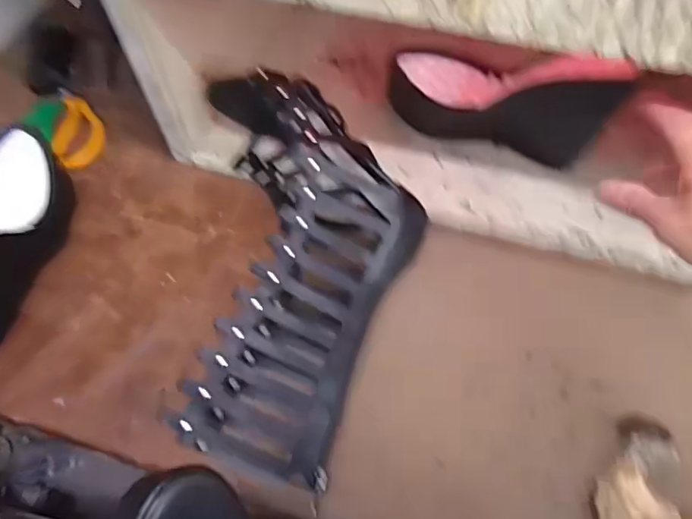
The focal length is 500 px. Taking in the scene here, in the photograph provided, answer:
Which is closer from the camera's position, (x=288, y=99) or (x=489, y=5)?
(x=489, y=5)

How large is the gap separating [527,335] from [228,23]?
1.591 ft

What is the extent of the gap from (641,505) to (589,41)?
318 mm

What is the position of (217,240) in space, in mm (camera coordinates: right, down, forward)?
(-131, -20, 515)

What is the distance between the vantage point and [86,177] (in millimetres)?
558

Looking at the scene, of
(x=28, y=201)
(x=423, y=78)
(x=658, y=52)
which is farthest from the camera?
(x=423, y=78)

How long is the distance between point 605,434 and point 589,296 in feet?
0.419

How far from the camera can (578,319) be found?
1.521ft

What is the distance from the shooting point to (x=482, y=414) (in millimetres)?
421

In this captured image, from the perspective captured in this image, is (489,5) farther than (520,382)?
No

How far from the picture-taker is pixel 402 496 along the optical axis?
0.393 meters

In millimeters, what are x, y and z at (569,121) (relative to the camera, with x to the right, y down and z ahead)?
(224, -139, 506)

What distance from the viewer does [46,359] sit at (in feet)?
1.501

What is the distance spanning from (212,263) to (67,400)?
0.562ft

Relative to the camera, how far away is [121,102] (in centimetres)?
61.2

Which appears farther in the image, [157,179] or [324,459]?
[157,179]

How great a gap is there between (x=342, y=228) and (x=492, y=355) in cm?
17.3

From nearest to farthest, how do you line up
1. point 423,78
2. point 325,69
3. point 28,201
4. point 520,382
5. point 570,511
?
1. point 570,511
2. point 520,382
3. point 28,201
4. point 423,78
5. point 325,69

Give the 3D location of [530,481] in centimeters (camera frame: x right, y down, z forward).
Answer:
(14.5, 17.4, 39.6)

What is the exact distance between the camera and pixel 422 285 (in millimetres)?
476

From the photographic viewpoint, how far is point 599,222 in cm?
50.5

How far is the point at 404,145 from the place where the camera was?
1.836 ft

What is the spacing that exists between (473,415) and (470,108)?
31.0 cm
